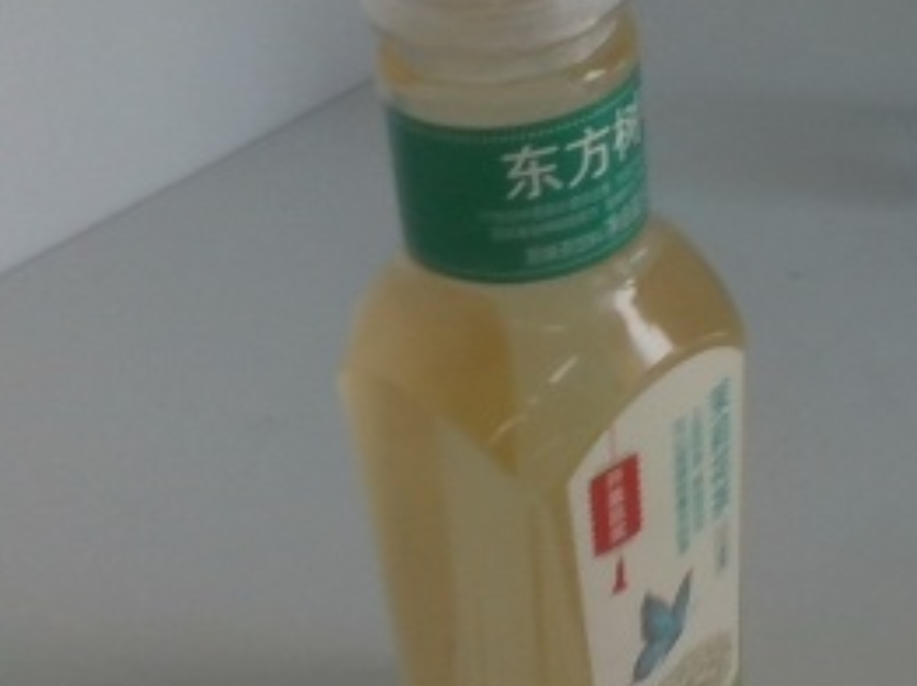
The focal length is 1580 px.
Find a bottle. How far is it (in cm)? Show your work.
Pixel: (547, 341)
Endpoints: (344, 364), (740, 370)
Apparent size = √((740 − 344)² + (370 − 364)²) = 396 px
True size ≈ 6.5 cm
Distance = focal length × true size ÷ apparent size = 1580 × 6.5 ÷ 396 = 25.9 cm
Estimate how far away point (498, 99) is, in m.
0.213
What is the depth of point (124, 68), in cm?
54.3
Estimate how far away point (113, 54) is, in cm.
53.7
